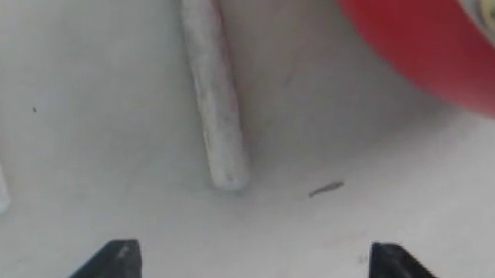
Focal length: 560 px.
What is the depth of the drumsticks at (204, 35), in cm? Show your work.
Real size ≈ 1.4 cm
Endpoints: (185, 39), (224, 31)
Size in pixels = √((224 − 185)² + (39 − 31)²) = 40 px
Depth = focal length × real size ÷ size in pixels = 560 × 1.4 ÷ 40 = 19.6 cm
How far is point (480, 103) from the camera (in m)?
0.138
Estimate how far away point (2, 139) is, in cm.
19.1
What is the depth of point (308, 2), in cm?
19.5
